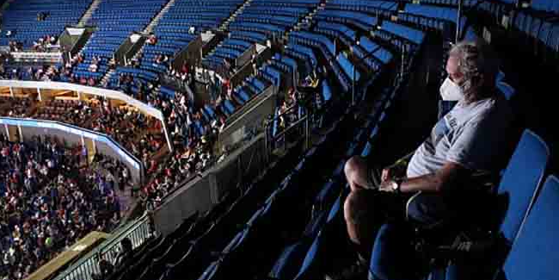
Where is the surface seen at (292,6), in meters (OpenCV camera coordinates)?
(0.40, -4.02, 14.27)

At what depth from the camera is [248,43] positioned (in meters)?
13.4

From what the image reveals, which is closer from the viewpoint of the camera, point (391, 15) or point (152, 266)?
point (152, 266)

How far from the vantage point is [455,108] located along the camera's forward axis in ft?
5.98

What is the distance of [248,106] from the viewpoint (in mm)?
8605

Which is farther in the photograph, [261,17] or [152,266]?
[261,17]

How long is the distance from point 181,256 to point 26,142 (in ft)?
55.0

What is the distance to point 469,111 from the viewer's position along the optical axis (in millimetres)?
1689

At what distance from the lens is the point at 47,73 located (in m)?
18.2

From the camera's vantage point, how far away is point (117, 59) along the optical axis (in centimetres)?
1743

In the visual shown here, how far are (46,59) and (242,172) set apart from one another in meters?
17.1

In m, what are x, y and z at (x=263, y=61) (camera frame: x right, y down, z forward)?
(-0.40, -1.95, 11.77)

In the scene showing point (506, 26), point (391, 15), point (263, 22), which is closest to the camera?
point (506, 26)

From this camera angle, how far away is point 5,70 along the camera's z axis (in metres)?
19.4

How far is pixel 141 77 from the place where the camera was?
51.6 ft

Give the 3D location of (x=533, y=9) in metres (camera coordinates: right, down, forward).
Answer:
(2.43, -1.25, 4.57)

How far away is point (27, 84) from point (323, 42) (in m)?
13.5

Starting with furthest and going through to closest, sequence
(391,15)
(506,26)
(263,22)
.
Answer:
(263,22) > (391,15) > (506,26)

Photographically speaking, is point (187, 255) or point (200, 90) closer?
point (187, 255)

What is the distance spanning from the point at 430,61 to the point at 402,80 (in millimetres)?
588

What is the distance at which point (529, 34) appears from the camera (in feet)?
12.3

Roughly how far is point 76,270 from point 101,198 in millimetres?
7426

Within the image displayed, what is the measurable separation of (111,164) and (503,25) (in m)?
11.4
